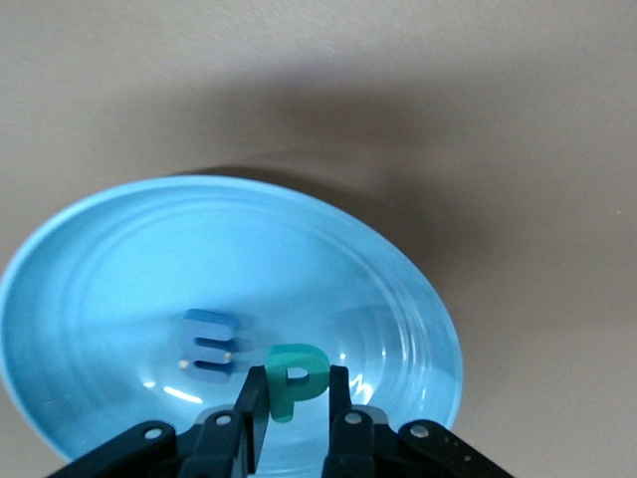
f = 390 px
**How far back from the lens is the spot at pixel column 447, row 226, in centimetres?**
15.8 centimetres.

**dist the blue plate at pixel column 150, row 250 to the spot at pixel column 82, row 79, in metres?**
0.066 metres.

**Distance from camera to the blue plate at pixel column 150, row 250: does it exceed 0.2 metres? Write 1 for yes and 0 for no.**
0

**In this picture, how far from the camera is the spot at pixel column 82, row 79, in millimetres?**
136 millimetres.

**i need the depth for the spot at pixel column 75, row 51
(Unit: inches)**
5.2 inches.

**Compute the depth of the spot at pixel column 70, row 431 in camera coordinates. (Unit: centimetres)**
18.6 centimetres.

